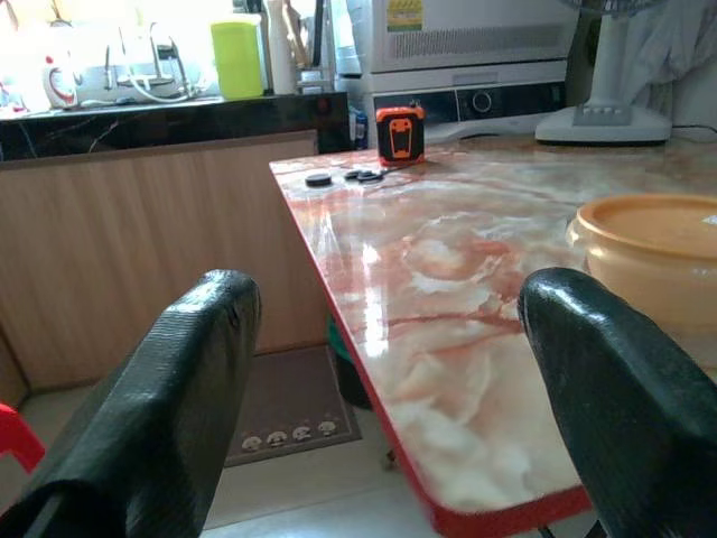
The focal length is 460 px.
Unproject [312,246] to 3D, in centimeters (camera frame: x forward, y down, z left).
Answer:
(45.3, -1.7, 5.0)

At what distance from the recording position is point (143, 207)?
1180mm

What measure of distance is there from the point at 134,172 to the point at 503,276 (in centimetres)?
106.7

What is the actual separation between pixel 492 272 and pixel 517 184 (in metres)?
0.28

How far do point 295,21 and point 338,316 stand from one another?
1078 millimetres

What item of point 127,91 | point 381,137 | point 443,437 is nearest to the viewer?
point 443,437

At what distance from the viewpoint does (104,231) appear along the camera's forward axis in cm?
118.6

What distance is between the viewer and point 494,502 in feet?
0.57

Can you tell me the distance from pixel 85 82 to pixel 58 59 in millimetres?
90

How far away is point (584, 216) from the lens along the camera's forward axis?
1.005 feet

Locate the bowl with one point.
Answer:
[655,242]

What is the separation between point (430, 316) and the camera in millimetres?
313

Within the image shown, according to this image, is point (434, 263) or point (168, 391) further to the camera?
point (434, 263)

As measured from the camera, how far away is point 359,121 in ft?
3.83

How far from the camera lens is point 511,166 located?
0.71m

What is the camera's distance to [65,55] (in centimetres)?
141.5

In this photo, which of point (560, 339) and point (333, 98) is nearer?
point (560, 339)

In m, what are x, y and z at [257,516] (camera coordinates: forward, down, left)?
(0.927, 0.519, 0.216)
